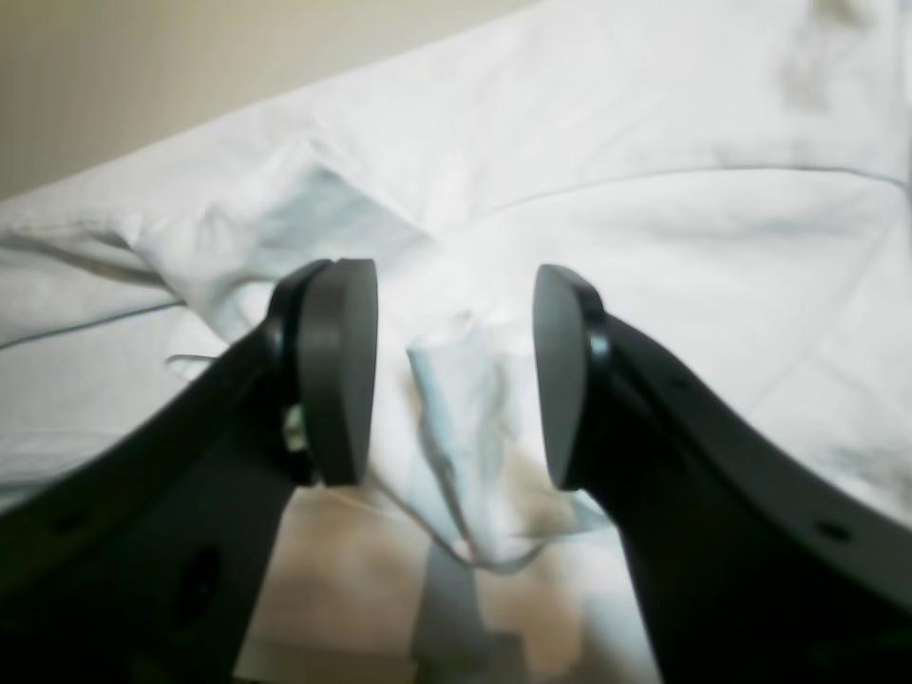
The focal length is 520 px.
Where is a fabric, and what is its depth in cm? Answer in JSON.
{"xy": [763, 158], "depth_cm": 17.6}
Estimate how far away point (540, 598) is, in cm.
18.3
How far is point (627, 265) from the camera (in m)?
0.185
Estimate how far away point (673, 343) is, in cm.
17.7
